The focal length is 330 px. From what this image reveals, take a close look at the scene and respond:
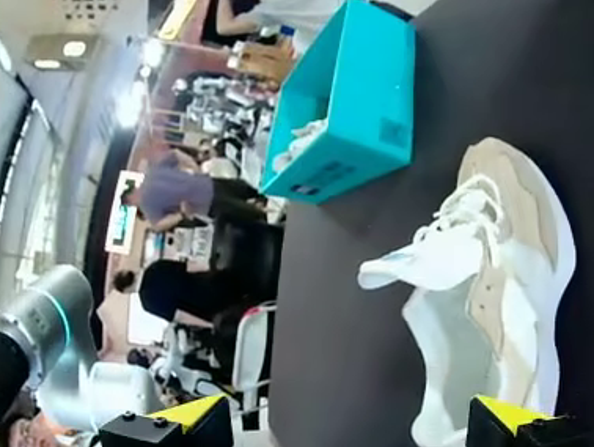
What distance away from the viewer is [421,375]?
0.35m

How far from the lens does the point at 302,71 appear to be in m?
0.73

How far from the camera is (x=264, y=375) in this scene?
4.886 ft

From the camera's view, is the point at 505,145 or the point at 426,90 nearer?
the point at 505,145

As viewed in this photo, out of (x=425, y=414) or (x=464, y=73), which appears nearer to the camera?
(x=425, y=414)

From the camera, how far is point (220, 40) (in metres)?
5.50

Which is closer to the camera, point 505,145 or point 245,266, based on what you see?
point 505,145

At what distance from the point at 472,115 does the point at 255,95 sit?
14.976 feet

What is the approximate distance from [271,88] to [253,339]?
4257 millimetres

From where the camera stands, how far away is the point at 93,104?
5379 mm

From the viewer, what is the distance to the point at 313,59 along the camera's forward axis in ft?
2.23

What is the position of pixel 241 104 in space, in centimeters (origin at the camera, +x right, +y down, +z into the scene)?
(-83.6, -171.8, 452.9)

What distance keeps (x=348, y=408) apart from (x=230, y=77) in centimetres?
474.9

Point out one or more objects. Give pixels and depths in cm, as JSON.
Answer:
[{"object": "whole shoe", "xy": [486, 287], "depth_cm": 18.7}, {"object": "teal box", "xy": [354, 98], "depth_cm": 44.7}]

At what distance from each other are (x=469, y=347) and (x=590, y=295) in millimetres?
116

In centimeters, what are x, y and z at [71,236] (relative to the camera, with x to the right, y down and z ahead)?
(-457.0, 4.1, 555.4)

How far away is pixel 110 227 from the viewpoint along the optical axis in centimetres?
568.2

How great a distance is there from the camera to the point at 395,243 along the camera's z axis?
0.47 metres
